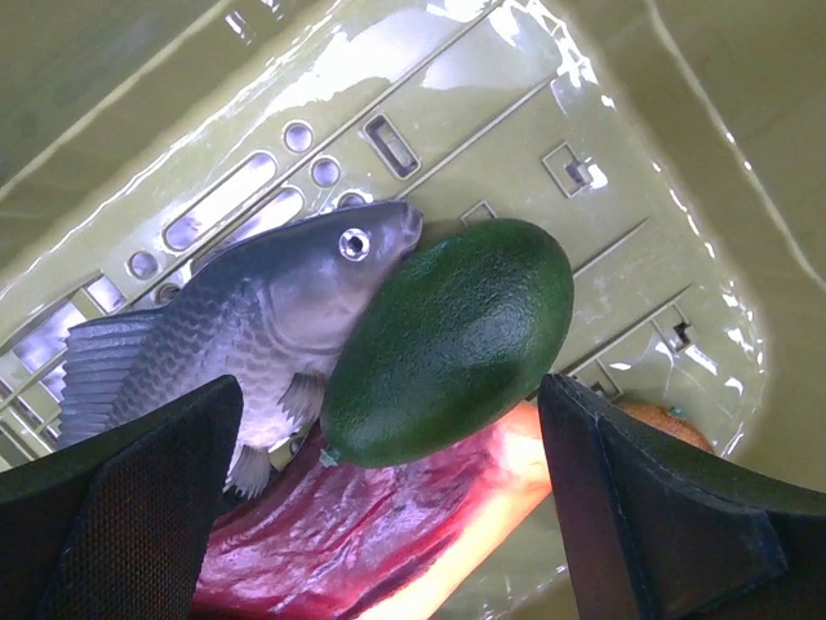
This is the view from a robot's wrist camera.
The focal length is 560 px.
The grey-brown toy fish at (253, 323) is on the left or the right of the end effector?
Options: left | right
-> left
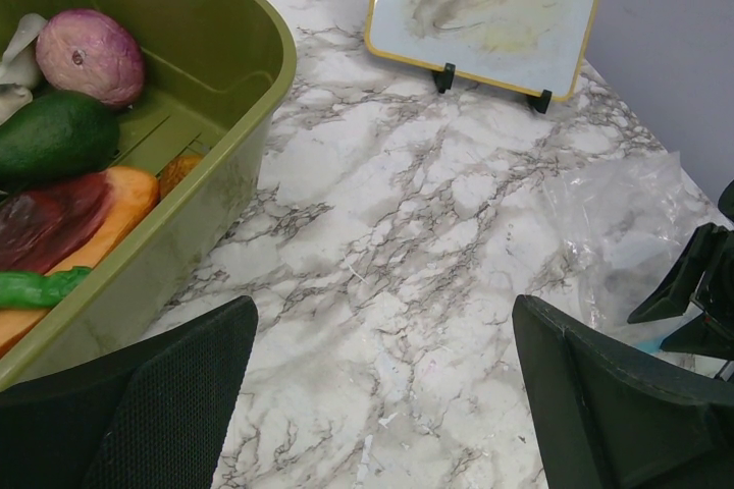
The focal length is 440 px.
The dark green vegetable at (0, 289) is on the left or the right of the end effector?
Options: left | right
-> left
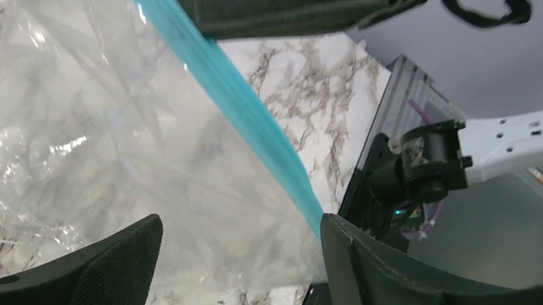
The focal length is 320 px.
The light blue zipper strip at (197, 51) is on the left or the right of the end effector?
Options: right | left
-> left
